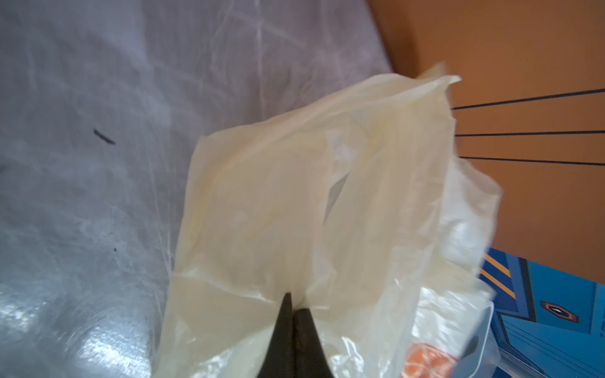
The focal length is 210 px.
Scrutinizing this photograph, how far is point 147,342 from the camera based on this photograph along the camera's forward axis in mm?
161

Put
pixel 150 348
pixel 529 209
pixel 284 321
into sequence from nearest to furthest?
pixel 284 321, pixel 150 348, pixel 529 209

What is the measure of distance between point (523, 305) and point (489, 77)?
490 millimetres

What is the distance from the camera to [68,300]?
0.135 m

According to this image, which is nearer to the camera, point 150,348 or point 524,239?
point 150,348

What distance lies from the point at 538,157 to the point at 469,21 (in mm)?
154

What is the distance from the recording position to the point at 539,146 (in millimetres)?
216

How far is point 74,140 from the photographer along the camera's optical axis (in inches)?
4.94

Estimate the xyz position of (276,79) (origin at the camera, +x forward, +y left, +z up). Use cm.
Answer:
(17.8, 1.5, 8.3)

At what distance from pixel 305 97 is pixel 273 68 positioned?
3.6 centimetres

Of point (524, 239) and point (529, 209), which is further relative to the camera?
point (524, 239)

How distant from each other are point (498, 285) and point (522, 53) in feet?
1.526

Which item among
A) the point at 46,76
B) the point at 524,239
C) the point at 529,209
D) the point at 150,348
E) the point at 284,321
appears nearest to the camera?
the point at 284,321

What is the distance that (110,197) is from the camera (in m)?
0.138

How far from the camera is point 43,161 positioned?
0.121 m

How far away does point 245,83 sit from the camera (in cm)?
16.6

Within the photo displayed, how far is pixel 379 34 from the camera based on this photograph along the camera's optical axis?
22.9 centimetres

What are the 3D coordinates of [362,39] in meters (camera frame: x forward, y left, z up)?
(0.214, -0.069, 0.138)

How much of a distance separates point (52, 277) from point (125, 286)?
0.038 metres

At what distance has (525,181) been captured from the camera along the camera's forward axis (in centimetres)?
25.0

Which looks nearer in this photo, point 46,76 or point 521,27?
point 46,76

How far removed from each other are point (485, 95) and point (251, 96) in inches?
9.24

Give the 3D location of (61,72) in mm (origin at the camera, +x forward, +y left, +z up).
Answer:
(119, 131, 59)
